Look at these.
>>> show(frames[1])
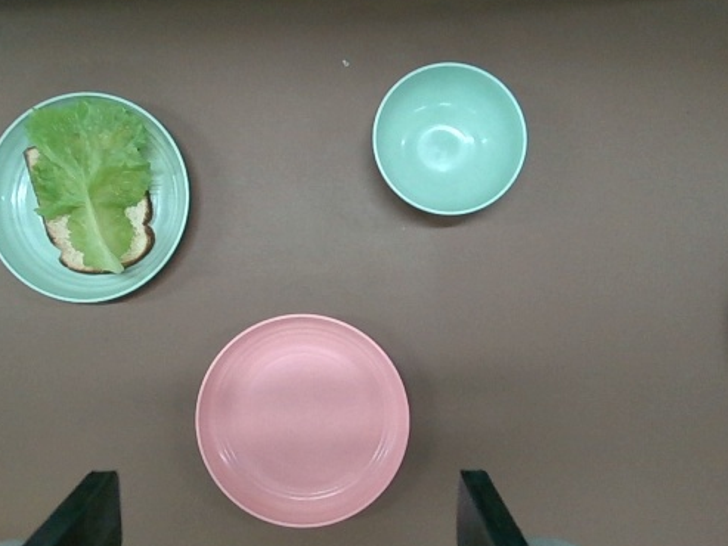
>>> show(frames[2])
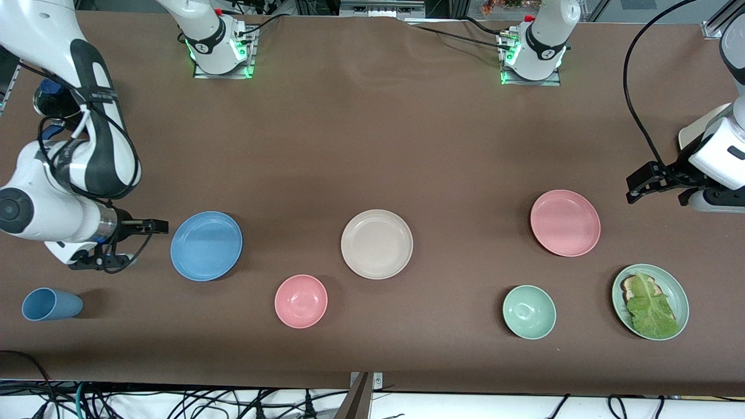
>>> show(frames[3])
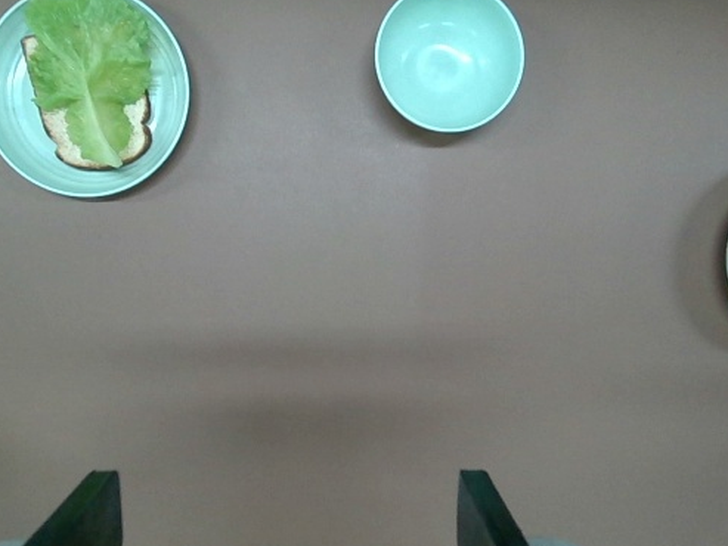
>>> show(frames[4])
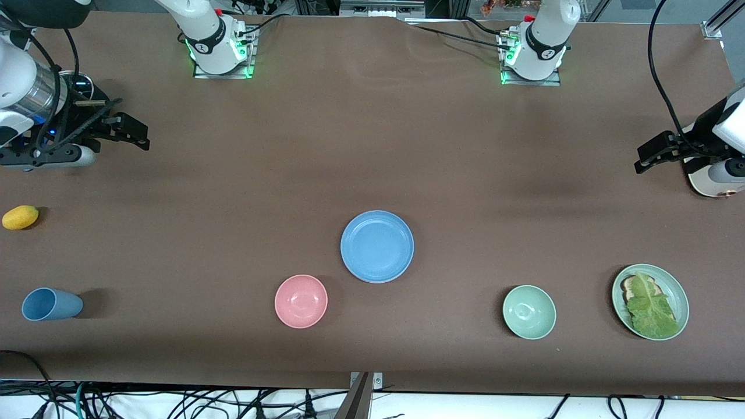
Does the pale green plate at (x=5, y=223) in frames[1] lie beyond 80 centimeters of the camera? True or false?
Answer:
False
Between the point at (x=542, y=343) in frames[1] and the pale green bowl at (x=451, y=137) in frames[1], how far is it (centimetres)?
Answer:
22
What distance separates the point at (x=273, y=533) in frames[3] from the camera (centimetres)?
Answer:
59
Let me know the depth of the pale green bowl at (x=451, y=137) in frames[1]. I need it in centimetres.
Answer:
55
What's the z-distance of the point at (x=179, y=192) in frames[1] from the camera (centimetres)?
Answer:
53
